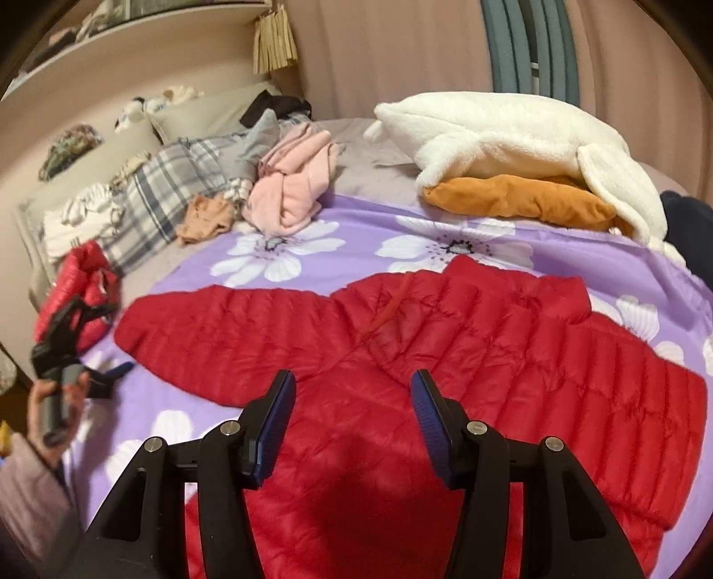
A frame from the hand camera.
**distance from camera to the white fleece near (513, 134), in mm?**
Roughly 293 mm

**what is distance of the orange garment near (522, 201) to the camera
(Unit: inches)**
Roughly 12.1 in

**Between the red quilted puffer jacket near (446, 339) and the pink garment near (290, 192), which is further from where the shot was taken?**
The pink garment

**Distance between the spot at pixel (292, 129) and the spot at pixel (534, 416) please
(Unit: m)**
Roughly 0.696 m

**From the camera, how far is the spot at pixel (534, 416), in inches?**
Roughly 6.5 in

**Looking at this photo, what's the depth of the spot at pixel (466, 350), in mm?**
Roughly 220 mm

